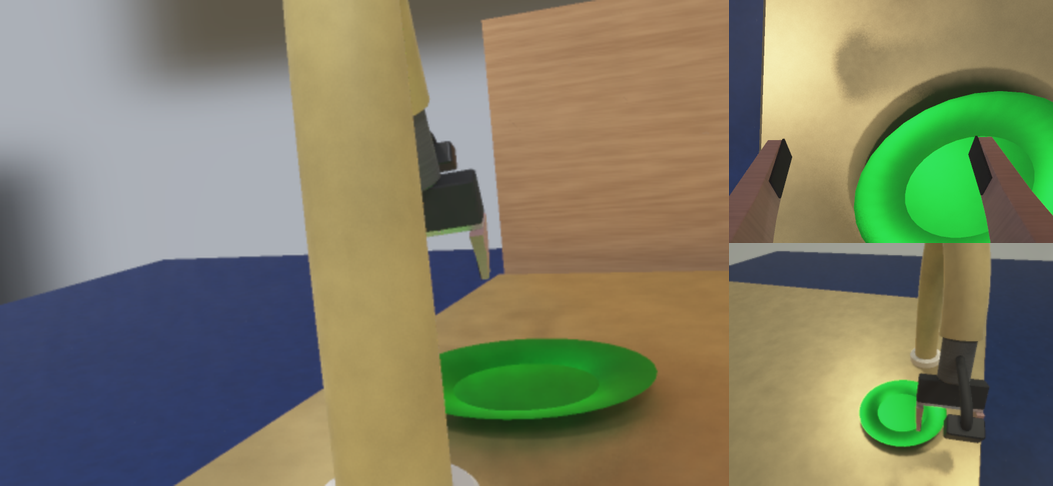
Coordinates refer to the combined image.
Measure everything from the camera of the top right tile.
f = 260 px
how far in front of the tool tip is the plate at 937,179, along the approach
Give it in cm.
Approximately 4 centimeters.
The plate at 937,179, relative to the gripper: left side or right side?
Confirmed: right.
